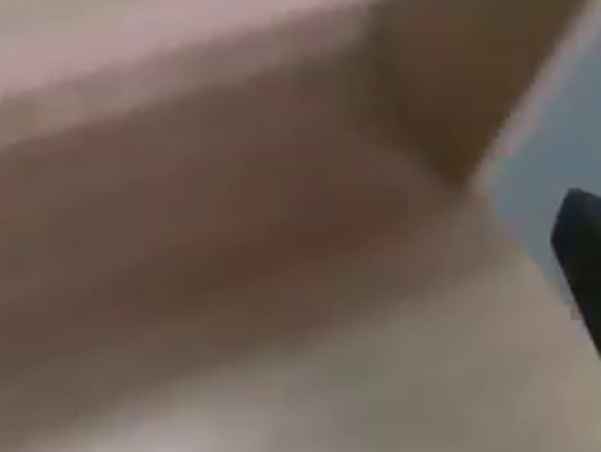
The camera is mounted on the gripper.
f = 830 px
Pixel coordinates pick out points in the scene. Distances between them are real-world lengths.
How far apart, point to point, are the spot at pixel 64,11 and the spot at pixel 150,242?
28.1 cm
If you measured straight from the spot at pixel 229,173 to the spot at pixel 318,267 with a ruler, what would you get?
9.1 cm
What distance separates the spot at pixel 150,242 from the camera?
53.3 cm
Tell me if the spot at pixel 409,265 is nearer to the camera than 80 cm. Return a boolean.
true
